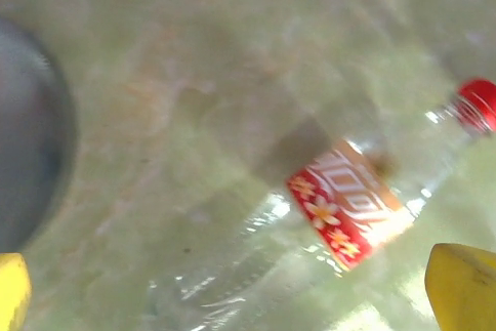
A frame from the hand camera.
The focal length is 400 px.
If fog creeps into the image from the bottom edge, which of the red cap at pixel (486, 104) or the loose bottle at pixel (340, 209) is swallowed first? the loose bottle
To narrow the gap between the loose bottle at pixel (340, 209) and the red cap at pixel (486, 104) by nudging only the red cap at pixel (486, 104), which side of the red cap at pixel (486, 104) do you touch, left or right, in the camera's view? right
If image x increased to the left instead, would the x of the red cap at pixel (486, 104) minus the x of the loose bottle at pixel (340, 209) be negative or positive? negative
